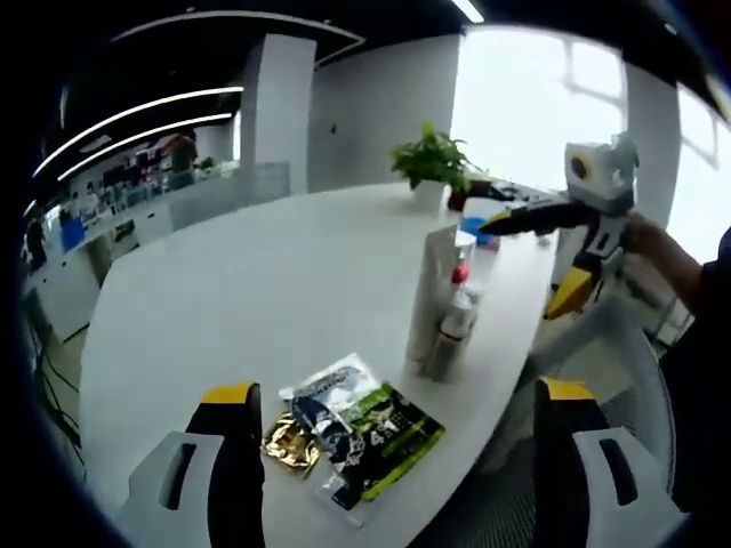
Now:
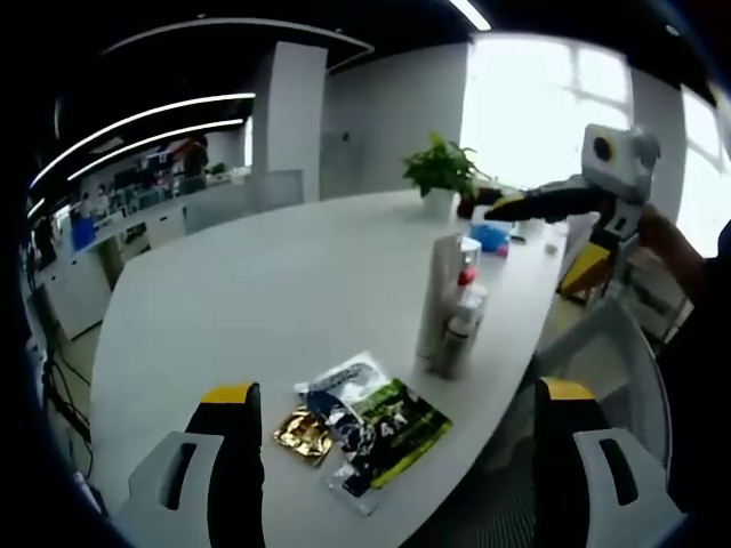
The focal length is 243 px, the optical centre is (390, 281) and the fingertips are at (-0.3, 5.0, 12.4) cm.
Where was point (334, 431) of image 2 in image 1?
[321, 440]
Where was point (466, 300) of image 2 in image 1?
[460, 301]
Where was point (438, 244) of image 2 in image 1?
[430, 239]
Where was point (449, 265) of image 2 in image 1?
[442, 261]
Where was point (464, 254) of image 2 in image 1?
[458, 249]
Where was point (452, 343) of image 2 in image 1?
[445, 345]
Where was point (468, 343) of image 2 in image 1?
[462, 345]
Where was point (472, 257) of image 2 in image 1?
[466, 252]
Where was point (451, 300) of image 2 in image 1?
[444, 300]
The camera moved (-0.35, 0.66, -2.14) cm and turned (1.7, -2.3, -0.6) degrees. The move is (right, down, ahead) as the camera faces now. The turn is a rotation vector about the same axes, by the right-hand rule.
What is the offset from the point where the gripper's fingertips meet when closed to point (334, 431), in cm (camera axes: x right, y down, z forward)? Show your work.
Match in image 1: (321, 440)
Lens distortion: too large to triangulate
Depth ≈ 22.1 cm
Right of the camera ≈ -6.0 cm
Down from the camera ≈ 16.1 cm
From the fingertips = (right, down, depth) − fingertips = (-6.0, 16.1, 22.1) − (-0.3, 5.0, 12.4) = (-5.7, 11.1, 9.7) cm
Between the fingers? no
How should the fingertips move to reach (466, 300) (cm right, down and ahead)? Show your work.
Match in image 1: (460, 301)
Lens distortion: small
Corrected for the turn = (460, 301) rotated by (-1.7, 2.3, 0.6) degrees = (471, 309)
Parallax in y = 309 − 300 = 9 px, too small to triangulate
Depth ≈ 25.0 cm
Right of the camera ≈ 8.2 cm
Down from the camera ≈ 2.1 cm
From the fingertips = (right, down, depth) − fingertips = (8.2, 2.1, 25.0) − (-0.3, 5.0, 12.4) = (8.5, -2.9, 12.6) cm
Between the fingers? no
